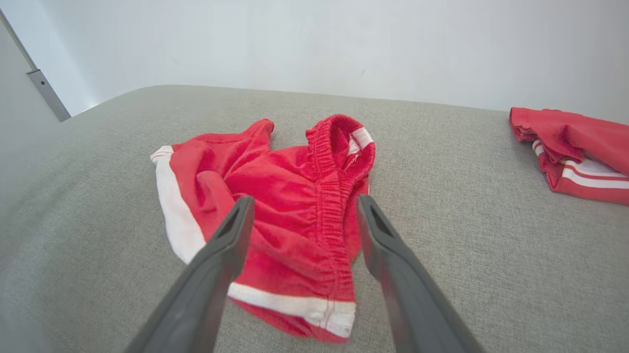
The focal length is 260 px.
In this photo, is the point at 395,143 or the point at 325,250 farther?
the point at 395,143

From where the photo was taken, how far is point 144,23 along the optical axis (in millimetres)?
766

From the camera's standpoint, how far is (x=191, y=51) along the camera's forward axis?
756mm

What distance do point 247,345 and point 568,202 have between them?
0.300 m

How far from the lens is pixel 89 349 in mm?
168

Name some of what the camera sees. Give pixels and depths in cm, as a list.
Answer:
- grey strip (45, 88): 100.0 cm

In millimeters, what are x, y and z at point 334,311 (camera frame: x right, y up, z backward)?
(11, -76, -138)

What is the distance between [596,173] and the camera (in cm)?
22.8

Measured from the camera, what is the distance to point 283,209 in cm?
17.9

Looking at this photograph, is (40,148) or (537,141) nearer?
(537,141)

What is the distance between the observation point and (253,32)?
2.149 feet

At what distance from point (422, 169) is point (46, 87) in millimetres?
1451

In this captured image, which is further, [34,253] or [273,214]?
[34,253]

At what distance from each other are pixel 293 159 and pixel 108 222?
0.207 metres

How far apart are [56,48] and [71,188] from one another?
1112 mm

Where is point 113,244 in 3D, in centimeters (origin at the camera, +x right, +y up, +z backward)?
(-19.2, -6.5, -23.4)

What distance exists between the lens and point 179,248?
181 millimetres

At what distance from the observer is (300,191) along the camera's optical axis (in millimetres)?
187
